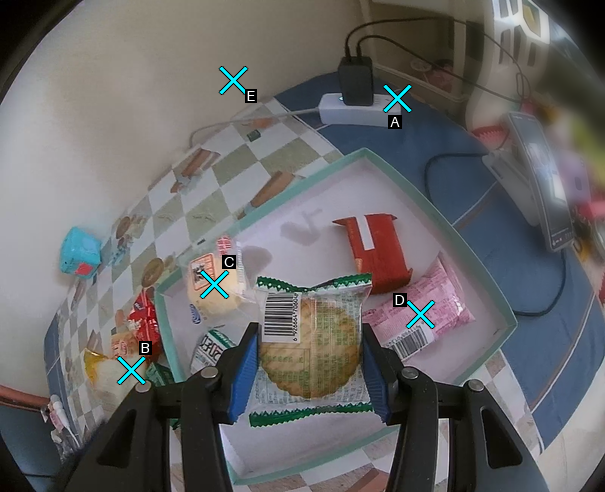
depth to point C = 18 centimetres
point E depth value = 30 centimetres
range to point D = 15 centimetres
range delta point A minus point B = 4 centimetres
